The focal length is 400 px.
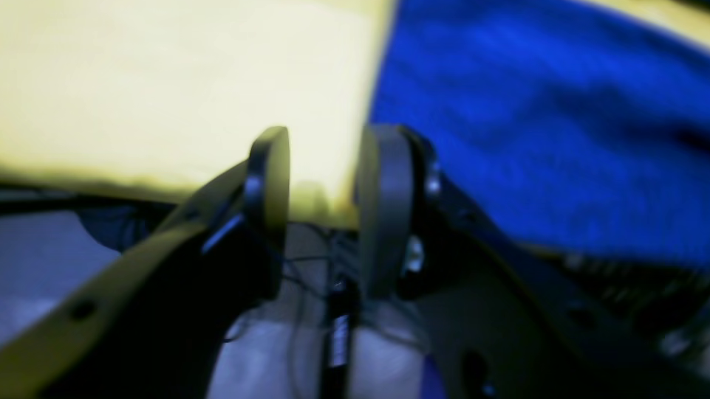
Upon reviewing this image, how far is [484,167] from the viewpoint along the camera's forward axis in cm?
16.5

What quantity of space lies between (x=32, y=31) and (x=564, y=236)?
0.220 m

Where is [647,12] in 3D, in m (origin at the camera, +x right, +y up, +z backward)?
(0.136, 0.087, -0.185)

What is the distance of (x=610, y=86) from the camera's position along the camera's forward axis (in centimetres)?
17.5

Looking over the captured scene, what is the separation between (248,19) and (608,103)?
0.509 ft

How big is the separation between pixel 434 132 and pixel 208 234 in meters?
0.108

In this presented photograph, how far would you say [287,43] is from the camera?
152 mm

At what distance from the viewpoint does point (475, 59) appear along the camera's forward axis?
0.164 metres

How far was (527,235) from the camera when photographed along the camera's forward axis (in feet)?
0.556

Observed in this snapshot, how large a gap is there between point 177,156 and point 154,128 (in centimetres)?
1.3

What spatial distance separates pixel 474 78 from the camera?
0.164 metres

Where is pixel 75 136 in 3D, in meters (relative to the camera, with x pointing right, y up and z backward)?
(-0.100, 0.022, -0.139)

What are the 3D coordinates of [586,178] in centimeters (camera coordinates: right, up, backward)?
(9.9, 0.9, -17.5)

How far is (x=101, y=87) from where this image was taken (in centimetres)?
14.0

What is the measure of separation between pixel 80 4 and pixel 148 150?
2.30 inches

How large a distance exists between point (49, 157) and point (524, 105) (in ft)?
0.602

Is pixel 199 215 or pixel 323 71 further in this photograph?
pixel 323 71

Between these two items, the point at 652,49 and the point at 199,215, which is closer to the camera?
the point at 199,215

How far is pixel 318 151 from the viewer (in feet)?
0.504

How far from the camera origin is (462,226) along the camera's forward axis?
82 mm
